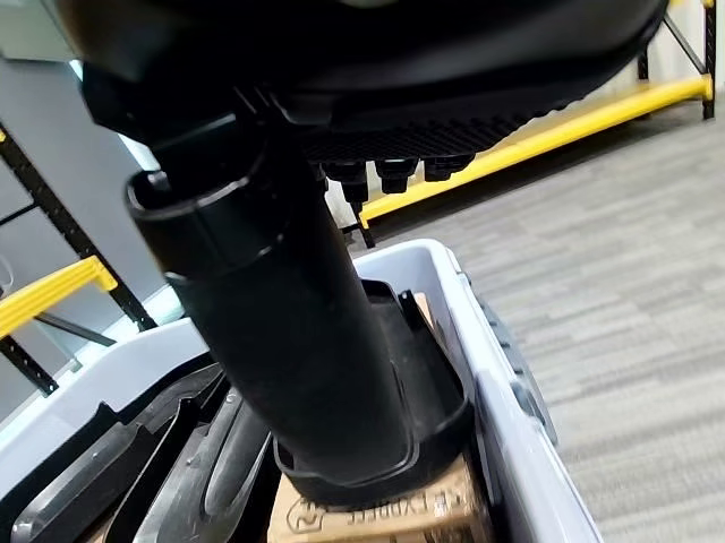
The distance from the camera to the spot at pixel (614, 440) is 23.1 in.
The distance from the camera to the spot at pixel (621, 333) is 30.3 in.
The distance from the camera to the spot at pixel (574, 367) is 29.2 in.
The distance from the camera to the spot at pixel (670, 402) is 23.6 in.
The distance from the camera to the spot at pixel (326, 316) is 2.9 in.
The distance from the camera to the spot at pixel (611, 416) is 24.4 in.
